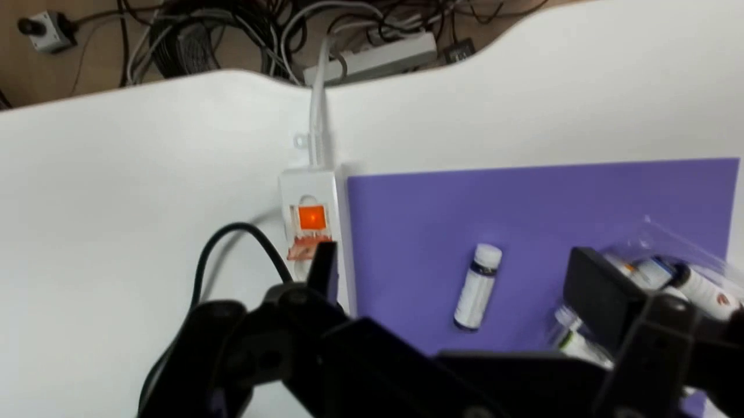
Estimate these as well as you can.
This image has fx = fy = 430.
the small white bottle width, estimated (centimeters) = 2.6
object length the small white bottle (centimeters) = 8.2
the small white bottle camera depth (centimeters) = 37.8
